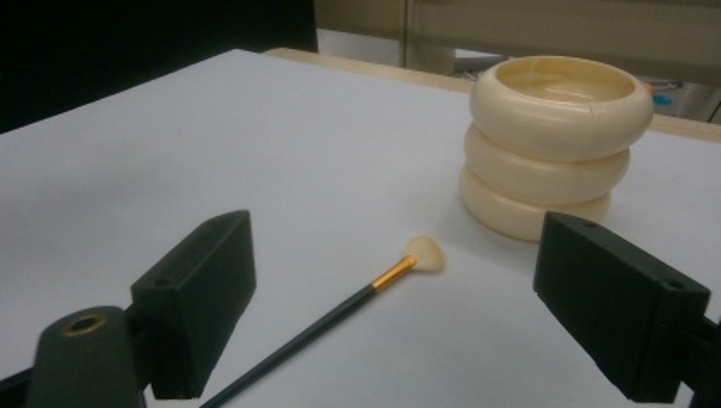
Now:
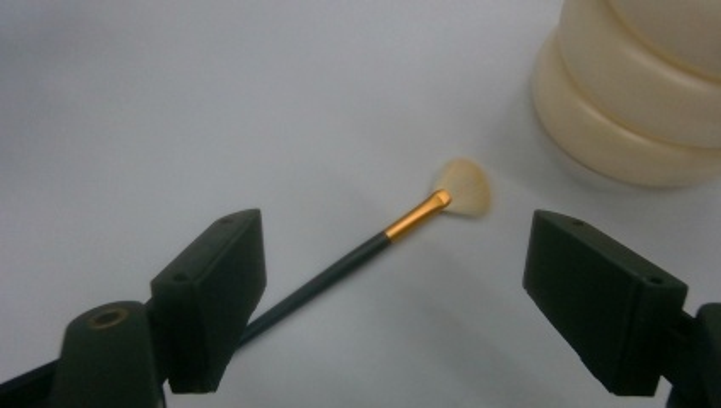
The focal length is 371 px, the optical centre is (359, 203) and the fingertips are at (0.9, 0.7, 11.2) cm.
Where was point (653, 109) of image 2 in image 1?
[531, 184]
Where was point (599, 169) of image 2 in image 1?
[518, 236]
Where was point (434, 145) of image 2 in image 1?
[399, 231]
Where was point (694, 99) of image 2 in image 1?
[549, 173]
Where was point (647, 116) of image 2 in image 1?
[529, 190]
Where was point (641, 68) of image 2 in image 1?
[515, 162]
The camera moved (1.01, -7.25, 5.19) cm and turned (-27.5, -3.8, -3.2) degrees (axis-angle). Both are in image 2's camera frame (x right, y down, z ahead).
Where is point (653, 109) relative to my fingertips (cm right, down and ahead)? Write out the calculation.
Same point in image 1: (531, 184)
Lens distortion: small
Corrected for the turn = (531, 184) rotated by (27.5, 3.8, 3.2) degrees = (598, -6)
Disparity in y = -6 - 109 = -115 px
Pixels from centre = -6 - 203 = -209 px
Depth = (focal length * move down - pixels from centre * move ahead) / disparity = (371 * (-7.25) - (-209) * 5.19) / (-115) = (-2689.75 - (-1084.71)) / (-115) = -1605.04 / (-115) = 14.0 cm
Right of the camera = (x - centre x) * depth / focal length = (653 - 359) * 14.0 / 371 = 11.1 cm
Down from the camera = (y - centre y) * depth / focal length = (109 - 203) * 14.0 / 371 = -3.5 cm
From the fingertips = (right, down, depth) - fingertips = (11.1, -3.5, 14.0) - (0.9, 0.7, 11.2) = (10.2, -4.2, 2.8) cm
Would closing now pinch that exact spot? no
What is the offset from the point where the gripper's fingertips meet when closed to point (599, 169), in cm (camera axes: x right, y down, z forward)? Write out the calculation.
Same point in image 1: (518, 236)
Lens distortion: small
Corrected for the turn = (518, 236) rotated by (27.5, 3.8, 3.2) degrees = (564, 59)
Disparity in y = 59 - 169 = -110 px
Pixels from centre = 59 - 203 = -144 px
Depth = (focal length * move down - pixels from centre * move ahead) / disparity = (371 * (-7.25) - (-144) * 5.19) / (-110) = (-2689.75 - (-747.36)) / (-110) = -1942.39 / (-110) = 17.7 cm
Right of the camera = (x - centre x) * depth / focal length = (599 - 359) * 17.7 / 371 = 11.5 cm
Down from the camera = (y - centre y) * depth / focal length = (169 - 203) * 17.7 / 371 = -1.6 cm
From the fingertips = (right, down, depth) - fingertips = (11.5, -1.6, 17.7) - (0.9, 0.7, 11.2) = (10.6, -2.3, 6.5) cm
Would closing now pinch that exact spot? no
